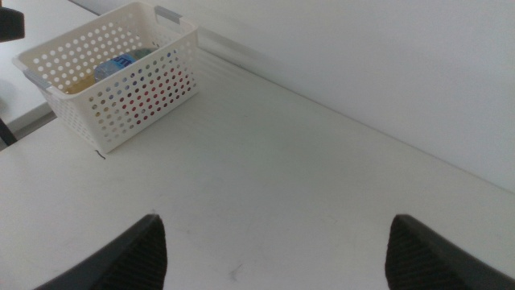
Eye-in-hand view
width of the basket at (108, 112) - 0.279 m.
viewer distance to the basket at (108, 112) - 0.584 m.
